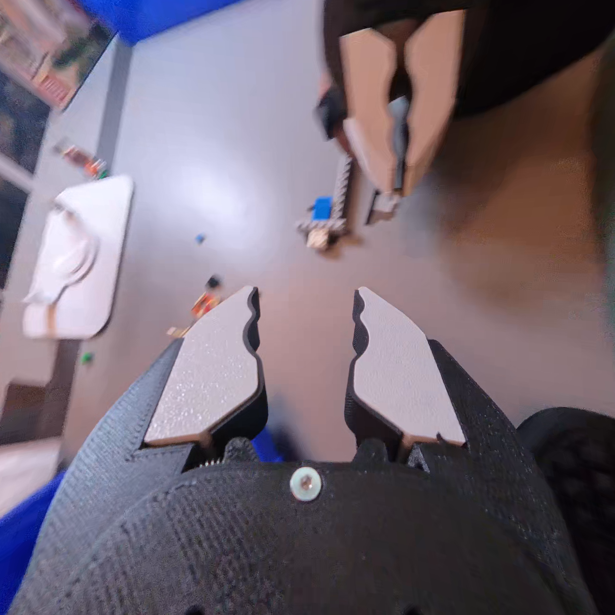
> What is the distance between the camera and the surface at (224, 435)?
It's about 2.6 in away.
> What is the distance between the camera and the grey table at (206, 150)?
It's about 13.2 in away.
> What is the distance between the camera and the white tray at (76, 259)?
It's about 14.1 in away.
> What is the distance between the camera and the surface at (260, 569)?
It's about 1.6 in away.
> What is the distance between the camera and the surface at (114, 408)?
It's about 2.7 in away.
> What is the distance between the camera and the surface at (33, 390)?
It's about 13.9 in away.
